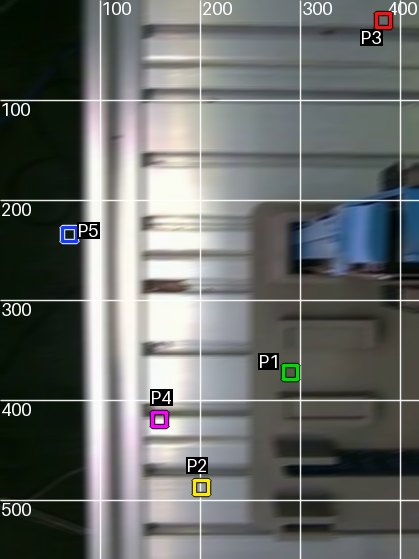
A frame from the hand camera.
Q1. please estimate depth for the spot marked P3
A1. 27cm.

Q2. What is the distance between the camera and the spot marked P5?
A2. 113cm.

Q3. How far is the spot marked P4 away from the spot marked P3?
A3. 29cm.

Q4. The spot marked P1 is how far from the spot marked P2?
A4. 10cm.

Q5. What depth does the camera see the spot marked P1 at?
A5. 28cm.

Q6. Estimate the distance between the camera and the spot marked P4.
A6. 29cm.

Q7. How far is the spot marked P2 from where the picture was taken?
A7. 29cm.

